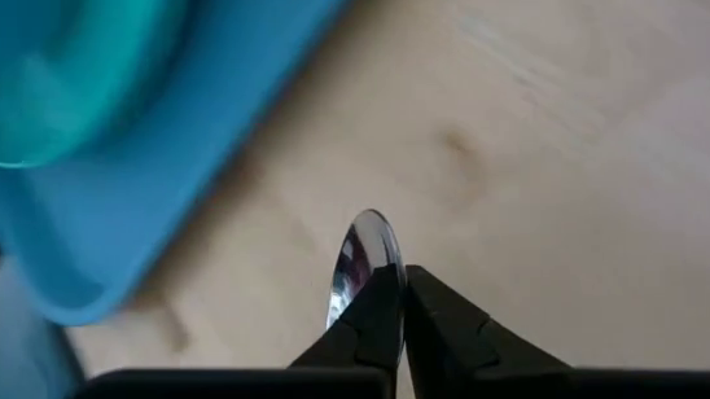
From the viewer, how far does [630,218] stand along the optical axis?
0.437 ft

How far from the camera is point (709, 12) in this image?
0.413 ft

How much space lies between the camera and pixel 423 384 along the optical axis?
0.082m

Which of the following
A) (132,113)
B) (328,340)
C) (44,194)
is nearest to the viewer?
(328,340)

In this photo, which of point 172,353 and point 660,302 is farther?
point 172,353

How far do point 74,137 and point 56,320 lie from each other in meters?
0.112

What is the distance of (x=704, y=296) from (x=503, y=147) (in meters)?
0.076

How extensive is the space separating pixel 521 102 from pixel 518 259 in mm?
56

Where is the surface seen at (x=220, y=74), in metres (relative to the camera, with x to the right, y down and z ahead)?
(-0.068, -0.063, 0.213)

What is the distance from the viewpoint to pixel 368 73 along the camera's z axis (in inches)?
7.04

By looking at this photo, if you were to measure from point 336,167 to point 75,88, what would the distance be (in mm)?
167

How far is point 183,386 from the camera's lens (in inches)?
1.36

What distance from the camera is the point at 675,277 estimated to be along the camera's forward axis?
127 millimetres

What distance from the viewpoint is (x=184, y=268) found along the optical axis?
0.229 m

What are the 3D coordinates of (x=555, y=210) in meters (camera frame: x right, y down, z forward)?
(0.069, 0.004, 0.144)

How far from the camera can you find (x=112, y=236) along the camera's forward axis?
254 mm

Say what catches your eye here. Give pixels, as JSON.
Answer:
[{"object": "spoon", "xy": [356, 263]}]

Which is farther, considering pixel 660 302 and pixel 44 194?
pixel 44 194
